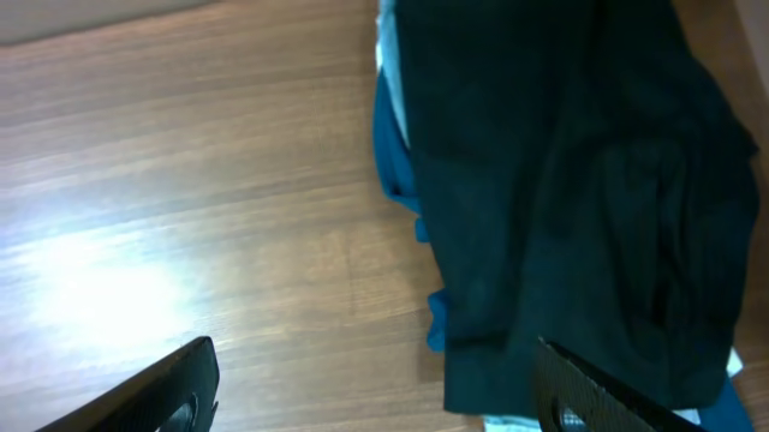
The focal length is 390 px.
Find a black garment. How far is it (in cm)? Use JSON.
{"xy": [583, 148], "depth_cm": 31.4}
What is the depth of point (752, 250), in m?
0.402
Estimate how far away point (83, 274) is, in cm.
41.0
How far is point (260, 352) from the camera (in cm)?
39.8
